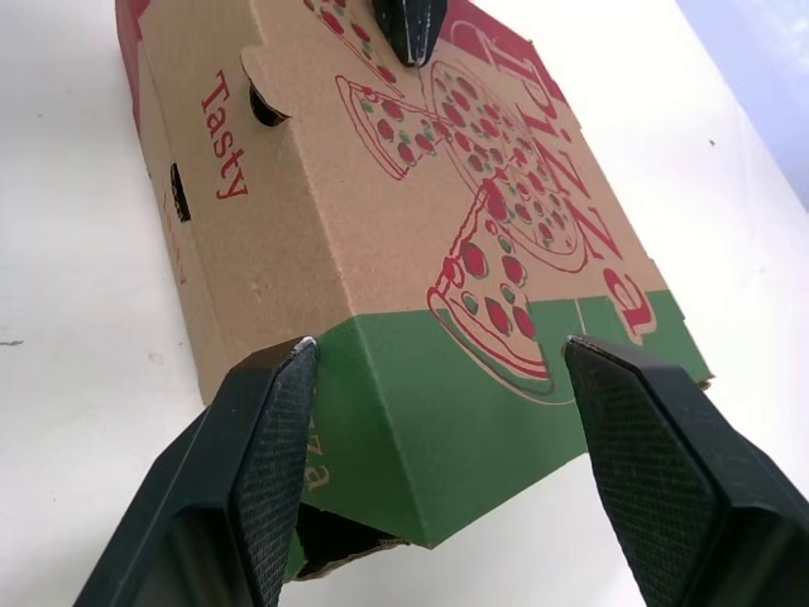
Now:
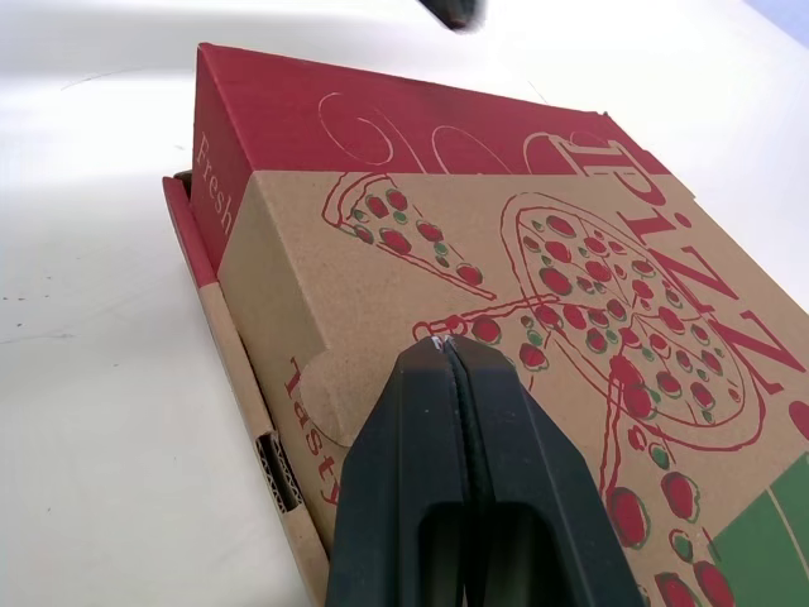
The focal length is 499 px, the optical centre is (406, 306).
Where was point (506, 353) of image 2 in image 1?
[404, 130]
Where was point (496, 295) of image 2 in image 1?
[404, 96]
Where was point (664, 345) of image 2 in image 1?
[526, 193]
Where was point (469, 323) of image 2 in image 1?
[380, 99]
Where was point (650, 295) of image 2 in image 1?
[525, 161]
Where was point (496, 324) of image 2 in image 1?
[400, 111]
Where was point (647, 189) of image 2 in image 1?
[545, 103]
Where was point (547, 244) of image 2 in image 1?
[453, 92]
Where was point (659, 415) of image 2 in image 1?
[511, 224]
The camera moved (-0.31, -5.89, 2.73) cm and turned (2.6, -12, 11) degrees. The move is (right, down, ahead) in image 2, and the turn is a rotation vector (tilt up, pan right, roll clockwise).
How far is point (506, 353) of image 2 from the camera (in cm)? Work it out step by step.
Same point in image 1: (404, 130)
Lens distortion: small
Corrected for the turn = (404, 130) rotated by (-2.6, 12, -11) degrees = (477, 146)
Parallax in y = 146 − 353 = -207 px
Pixels from centre = 146 − 306 = -160 px
Depth = (focal length × move down − pixels from centre × move ahead) ÷ parallax = (499 × (-5.89) − (-160) × 2.73) ÷ (-207) = (-2939.11 − (-436.8)) ÷ (-207) = -2502.31 ÷ (-207) = 12.1 cm
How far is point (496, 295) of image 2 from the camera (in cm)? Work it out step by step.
Same point in image 1: (404, 96)
Lens distortion: small
Corrected for the turn = (404, 96) rotated by (-2.6, 12, -11) degrees = (470, 114)
Parallax in y = 114 − 295 = -181 px
Pixels from centre = 114 − 306 = -192 px
Depth = (focal length × move down − pixels from centre × move ahead) ÷ parallax = (499 × (-5.89) − (-192) × 2.73) ÷ (-181) = (-2939.11 − (-524.16)) ÷ (-181) = -2414.95 ÷ (-181) = 13.3 cm
